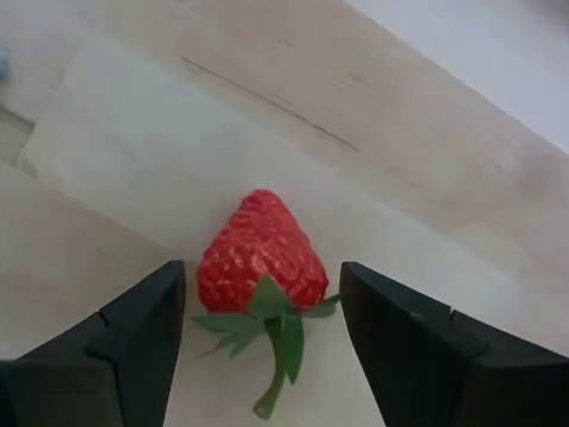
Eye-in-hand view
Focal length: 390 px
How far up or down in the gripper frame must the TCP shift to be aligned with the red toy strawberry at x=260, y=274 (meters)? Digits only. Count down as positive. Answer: -0.008
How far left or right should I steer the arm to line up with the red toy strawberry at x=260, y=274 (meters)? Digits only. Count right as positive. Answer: -0.004
